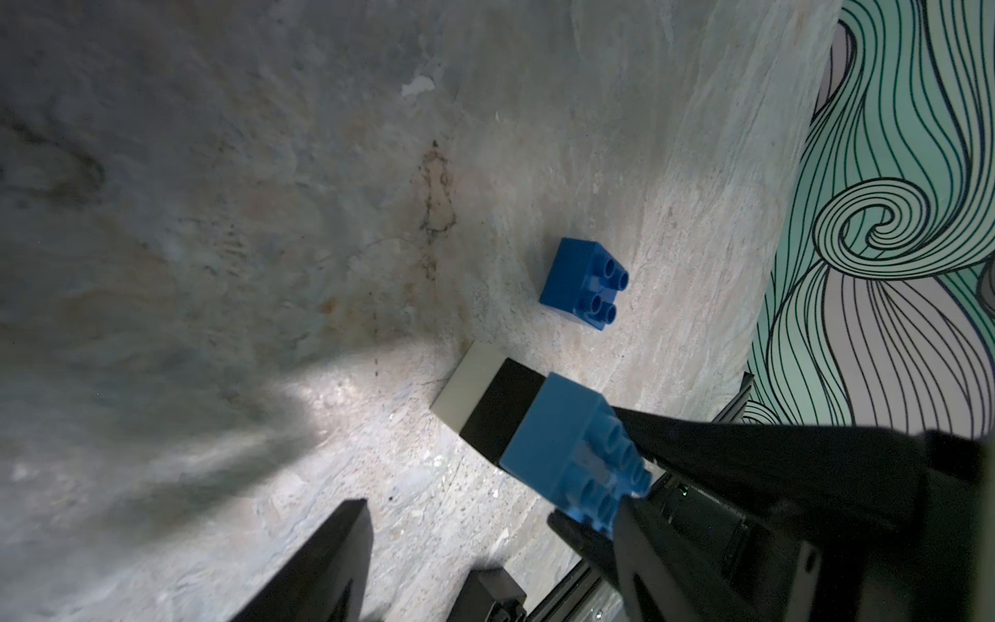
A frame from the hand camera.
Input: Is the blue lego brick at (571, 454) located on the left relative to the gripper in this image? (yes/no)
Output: no
